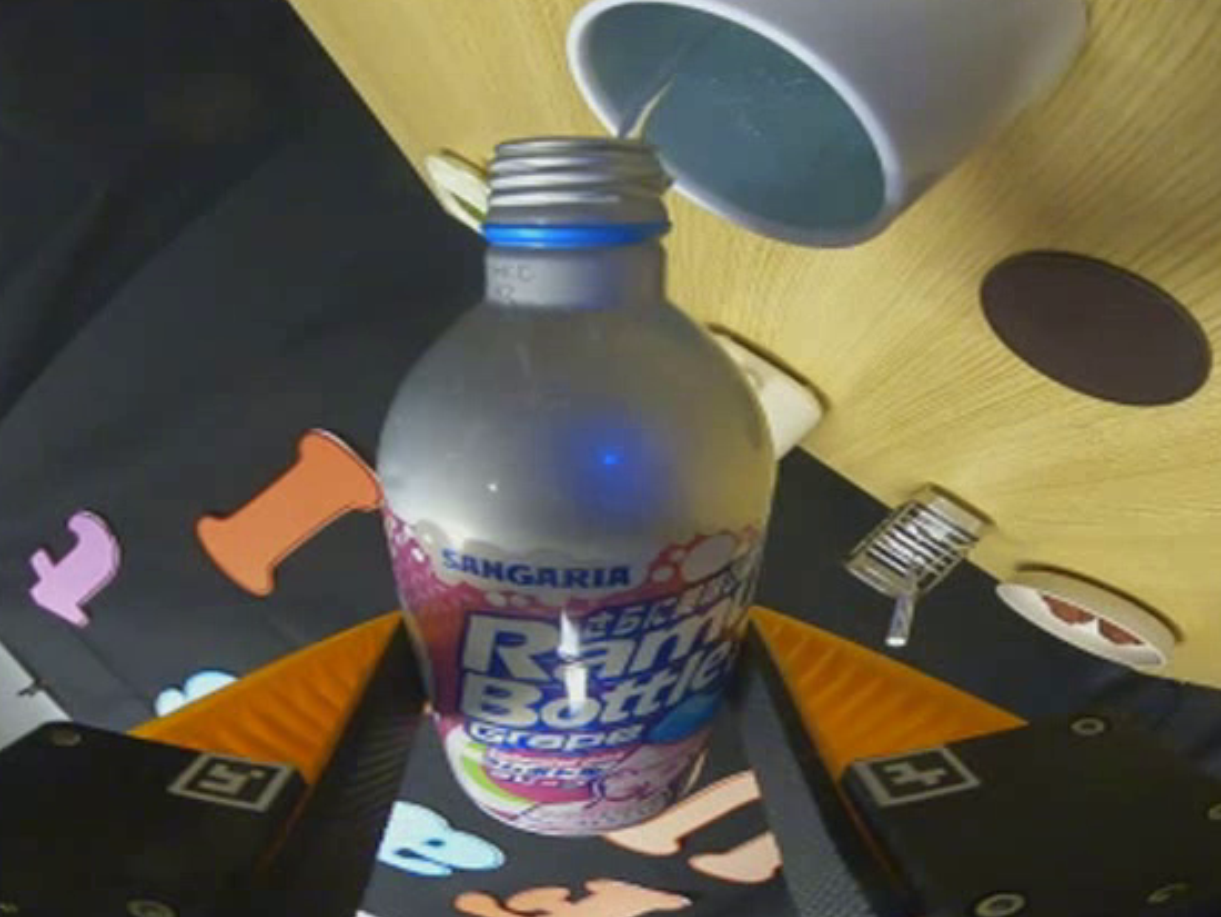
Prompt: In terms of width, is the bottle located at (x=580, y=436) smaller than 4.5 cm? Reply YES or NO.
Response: NO

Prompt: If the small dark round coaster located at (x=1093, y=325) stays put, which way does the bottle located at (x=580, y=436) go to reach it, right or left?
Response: right

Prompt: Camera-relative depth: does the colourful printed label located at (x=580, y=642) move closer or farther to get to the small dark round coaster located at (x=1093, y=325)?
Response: farther

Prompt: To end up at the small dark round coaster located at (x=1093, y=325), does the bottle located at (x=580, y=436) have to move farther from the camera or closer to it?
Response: farther

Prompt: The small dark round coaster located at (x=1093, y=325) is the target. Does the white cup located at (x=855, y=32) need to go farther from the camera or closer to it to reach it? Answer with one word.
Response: farther

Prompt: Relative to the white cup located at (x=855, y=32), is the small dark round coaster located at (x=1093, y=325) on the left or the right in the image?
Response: right

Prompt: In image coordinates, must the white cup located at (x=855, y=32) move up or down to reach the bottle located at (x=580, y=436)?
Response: down

